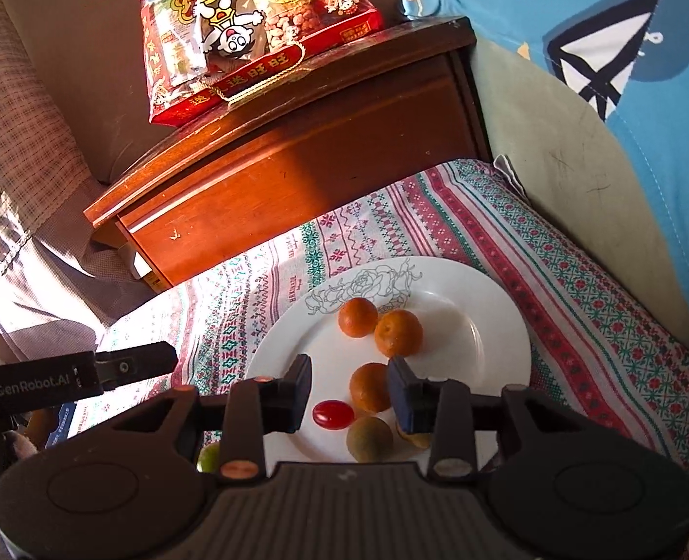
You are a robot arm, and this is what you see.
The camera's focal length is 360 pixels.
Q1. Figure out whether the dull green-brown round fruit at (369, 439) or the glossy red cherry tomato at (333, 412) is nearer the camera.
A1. the dull green-brown round fruit

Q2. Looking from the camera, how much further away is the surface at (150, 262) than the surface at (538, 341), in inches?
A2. 9.6 inches

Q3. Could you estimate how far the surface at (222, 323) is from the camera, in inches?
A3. 13.8 inches

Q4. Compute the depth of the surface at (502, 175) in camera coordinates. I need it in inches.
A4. 13.8 inches

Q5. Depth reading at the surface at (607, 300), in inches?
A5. 7.2 inches

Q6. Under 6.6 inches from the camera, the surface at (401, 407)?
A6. yes

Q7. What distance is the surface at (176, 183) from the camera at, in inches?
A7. 14.5 inches

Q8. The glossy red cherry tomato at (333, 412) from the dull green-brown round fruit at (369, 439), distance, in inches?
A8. 1.4 inches

